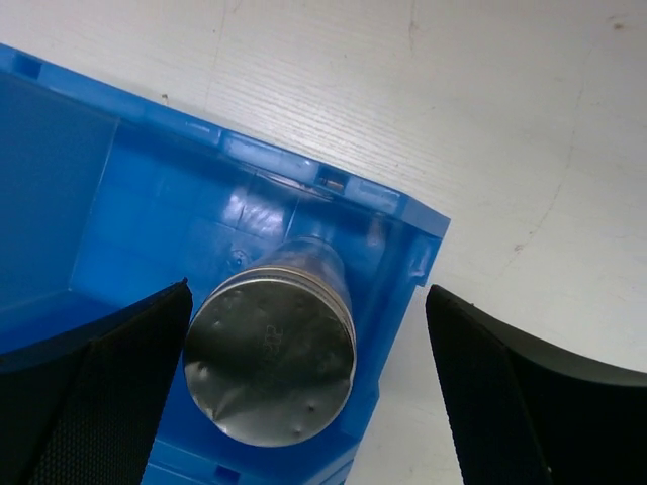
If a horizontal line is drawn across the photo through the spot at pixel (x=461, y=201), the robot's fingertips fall below it.
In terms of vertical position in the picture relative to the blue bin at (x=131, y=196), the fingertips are further down.
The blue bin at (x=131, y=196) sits 18.9 cm from the gripper's fingertips.
